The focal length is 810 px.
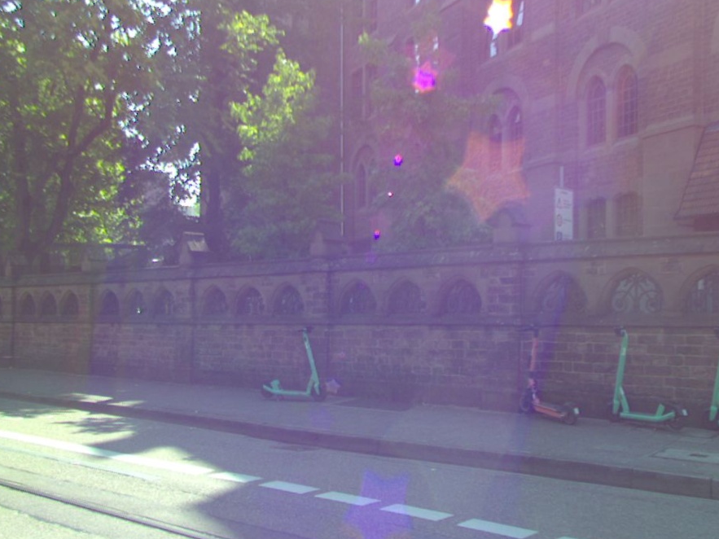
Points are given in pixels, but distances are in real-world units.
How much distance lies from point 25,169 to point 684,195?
55.4 ft

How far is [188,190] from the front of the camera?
31515 millimetres

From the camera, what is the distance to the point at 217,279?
595 inches

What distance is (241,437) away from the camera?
35.0ft

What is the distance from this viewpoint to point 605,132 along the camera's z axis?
23458 millimetres

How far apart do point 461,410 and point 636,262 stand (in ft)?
10.2

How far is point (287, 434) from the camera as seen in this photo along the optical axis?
10279mm

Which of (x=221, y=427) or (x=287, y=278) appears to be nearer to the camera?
(x=221, y=427)

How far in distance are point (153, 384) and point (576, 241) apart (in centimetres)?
853

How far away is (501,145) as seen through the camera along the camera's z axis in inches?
1205

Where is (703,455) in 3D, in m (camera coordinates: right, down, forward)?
(3.44, 1.82, 8.15)

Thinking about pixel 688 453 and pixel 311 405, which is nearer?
pixel 688 453

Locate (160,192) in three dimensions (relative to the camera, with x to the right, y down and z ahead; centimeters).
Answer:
(-736, -273, 3003)

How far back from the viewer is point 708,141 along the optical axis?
65.1 ft

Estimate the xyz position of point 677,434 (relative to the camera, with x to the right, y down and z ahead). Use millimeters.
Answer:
(3562, 1809, 9126)

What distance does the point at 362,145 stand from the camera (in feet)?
121

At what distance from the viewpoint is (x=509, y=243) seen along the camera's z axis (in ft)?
37.0

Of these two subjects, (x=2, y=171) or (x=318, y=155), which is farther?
(x=2, y=171)

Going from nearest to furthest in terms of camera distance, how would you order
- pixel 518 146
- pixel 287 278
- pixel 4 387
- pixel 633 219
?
pixel 287 278 → pixel 4 387 → pixel 633 219 → pixel 518 146

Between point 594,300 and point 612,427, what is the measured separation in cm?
172

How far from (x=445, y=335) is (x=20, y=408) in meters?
7.50

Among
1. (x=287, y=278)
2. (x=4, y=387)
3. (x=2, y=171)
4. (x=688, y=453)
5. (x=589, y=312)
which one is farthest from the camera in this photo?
(x=2, y=171)

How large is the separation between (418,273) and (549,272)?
2.12m
